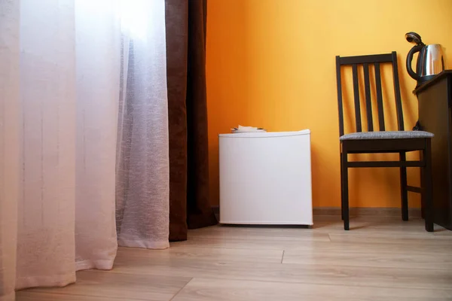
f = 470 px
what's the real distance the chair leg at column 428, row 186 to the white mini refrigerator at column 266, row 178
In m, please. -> approx. 0.80 meters
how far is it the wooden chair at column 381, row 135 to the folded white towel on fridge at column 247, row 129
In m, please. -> approx. 0.70 meters
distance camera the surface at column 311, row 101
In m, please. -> approx. 2.84 meters
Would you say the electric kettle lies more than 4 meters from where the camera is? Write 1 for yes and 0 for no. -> 0
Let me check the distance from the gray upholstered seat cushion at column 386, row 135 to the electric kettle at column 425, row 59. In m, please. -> approx. 0.59 meters
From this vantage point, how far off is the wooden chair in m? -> approx. 2.31 meters
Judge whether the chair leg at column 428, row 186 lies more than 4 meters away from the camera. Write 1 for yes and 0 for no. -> 0
